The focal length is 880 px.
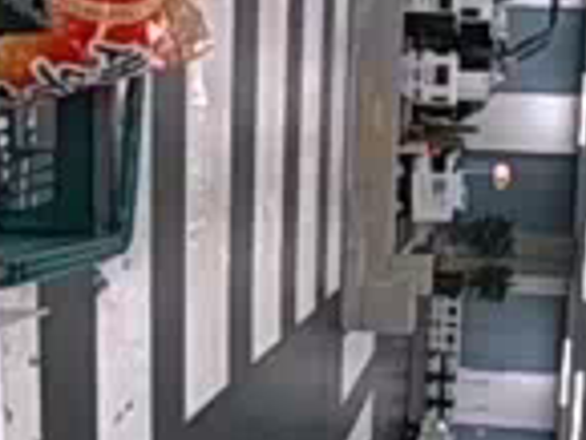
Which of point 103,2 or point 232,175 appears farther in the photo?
point 232,175

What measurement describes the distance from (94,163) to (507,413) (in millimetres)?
13919

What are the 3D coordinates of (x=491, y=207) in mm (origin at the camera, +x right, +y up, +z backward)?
(3162, 185, -13768)

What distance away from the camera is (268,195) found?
14.363 ft

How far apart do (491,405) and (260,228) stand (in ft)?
34.130

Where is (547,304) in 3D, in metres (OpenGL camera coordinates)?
(4.048, -1.350, -13.556)

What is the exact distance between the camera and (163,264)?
3059mm

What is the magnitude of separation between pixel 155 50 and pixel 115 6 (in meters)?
0.034

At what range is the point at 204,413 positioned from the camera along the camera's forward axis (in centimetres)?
355.0

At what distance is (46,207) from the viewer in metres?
0.484

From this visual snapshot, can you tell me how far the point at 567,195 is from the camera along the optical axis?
13480mm

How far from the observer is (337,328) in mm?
6542

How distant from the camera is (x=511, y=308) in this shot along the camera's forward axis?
540.90 inches

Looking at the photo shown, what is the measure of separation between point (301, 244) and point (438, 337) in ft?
30.545

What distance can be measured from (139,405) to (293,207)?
2.197 metres

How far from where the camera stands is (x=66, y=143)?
0.477 meters

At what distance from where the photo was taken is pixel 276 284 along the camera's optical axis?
15.017 ft

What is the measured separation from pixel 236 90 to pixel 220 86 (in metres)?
0.213

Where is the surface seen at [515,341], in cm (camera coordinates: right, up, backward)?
(356.6, -194.6, -1368.5)
